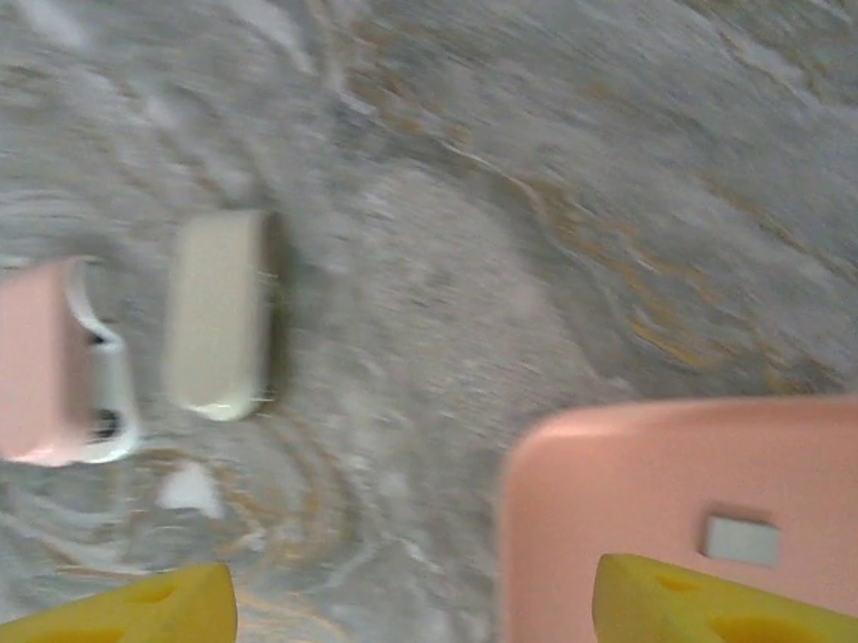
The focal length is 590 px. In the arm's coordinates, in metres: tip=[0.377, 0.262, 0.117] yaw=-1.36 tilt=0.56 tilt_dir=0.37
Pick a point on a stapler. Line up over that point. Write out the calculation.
Stapler: at (50, 363)
Spot straight below the gripper: (445, 508)
Error right in the picture ≈ -0.108 m
Error up in the picture ≈ 0.047 m
Picture right, in the arm's axes = (cos(yaw), sin(yaw)) = (cos(-1.36), sin(-1.36)) = (0.209, -0.978)
Picture up, in the arm's axes = (-sin(yaw), cos(yaw)) = (0.978, 0.209)
Move = error right * picture right + error up * picture up = -0.108 * (0.209, -0.978) + 0.047 * (0.978, 0.209) = (0.023, 0.115) m
Goal = tip + move = (0.377, 0.262) + (0.023, 0.115) = (0.400, 0.377) m
Distance to move = sqrt(0.023^2 + 0.115^2) = 0.117 m
Lined up before the move (within 0.02 m)? 0.117 >= 0.02, so no
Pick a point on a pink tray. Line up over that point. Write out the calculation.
Pink tray: at (708, 469)
Spot straight below the gripper: (445, 508)
Error right in the picture ≈ 0.082 m
Error up in the picture ≈ 0.011 m
Picture right, in the arm's axes = (cos(yaw), sin(yaw)) = (cos(-1.36), sin(-1.36)) = (0.209, -0.978)
Picture up, in the arm's axes = (-sin(yaw), cos(yaw)) = (0.978, 0.209)
Move = error right * picture right + error up * picture up = 0.082 * (0.209, -0.978) + 0.011 * (0.978, 0.209) = (0.028, -0.078) m
Goal = tip + move = (0.377, 0.262) + (0.028, -0.078) = (0.405, 0.184) m
Distance to move = sqrt(0.028^2 + (-0.078)^2) = 0.083 m
Lined up before the move (within 0.02 m)? 0.083 >= 0.02, so no
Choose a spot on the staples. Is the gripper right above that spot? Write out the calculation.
Staples: at (740, 539)
Spot straight below the gripper: (445, 508)
Error right in the picture ≈ 0.089 m
Error up in the picture ≈ -0.010 m
Picture right, in the arm's axes = (cos(yaw), sin(yaw)) = (cos(-1.36), sin(-1.36)) = (0.209, -0.978)
Picture up, in the arm's axes = (-sin(yaw), cos(yaw)) = (0.978, 0.209)
Move = error right * picture right + error up * picture up = 0.089 * (0.209, -0.978) + (-0.010) * (0.978, 0.209) = (0.009, -0.089) m
Goal = tip + move = (0.377, 0.262) + (0.009, -0.089) = (0.386, 0.173) m
Distance to move = sqrt(0.009^2 + (-0.089)^2) = 0.089 m
Lined up (within 0.02 m)? 0.089 >= 0.02, so no
